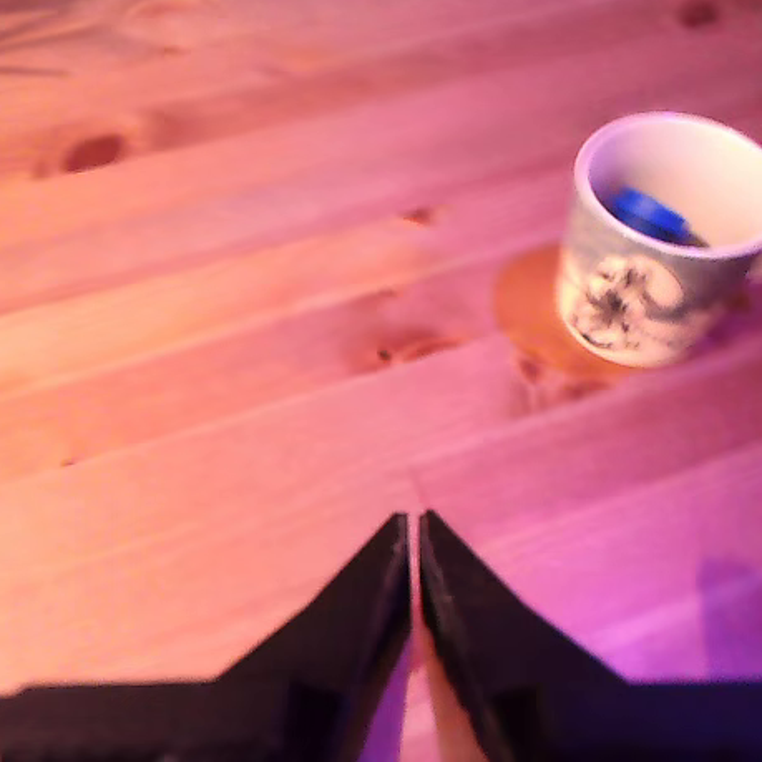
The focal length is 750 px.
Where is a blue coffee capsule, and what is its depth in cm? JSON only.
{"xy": [636, 210], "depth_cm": 33.5}
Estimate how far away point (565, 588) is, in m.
0.290
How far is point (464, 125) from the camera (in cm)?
44.7
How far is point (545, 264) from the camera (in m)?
0.385
